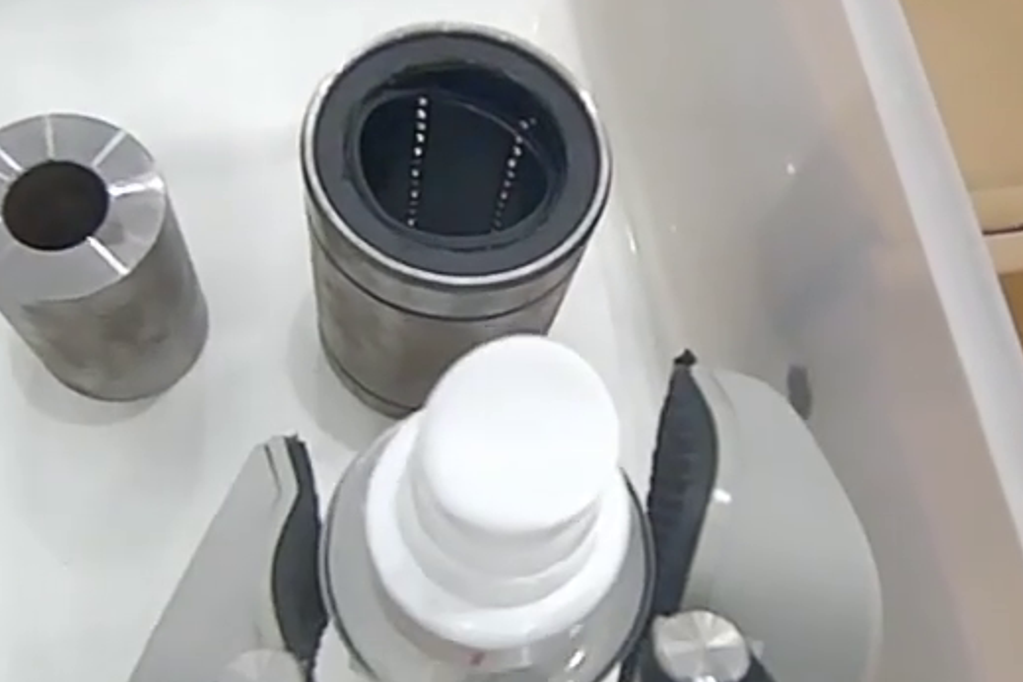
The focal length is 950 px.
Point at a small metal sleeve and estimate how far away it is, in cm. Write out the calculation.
Location: (73, 253)
Edge pixels: (2, 318), (169, 193)
Size in the image = √((169 − 2)² + (318 − 193)²) = 209 px
Real size ≈ 3.6 cm
Distance = focal length × real size ÷ size in the image = 950 × 3.6 ÷ 209 = 16.4 cm
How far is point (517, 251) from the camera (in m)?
0.153
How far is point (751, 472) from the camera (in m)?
0.106
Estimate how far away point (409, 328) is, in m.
0.165
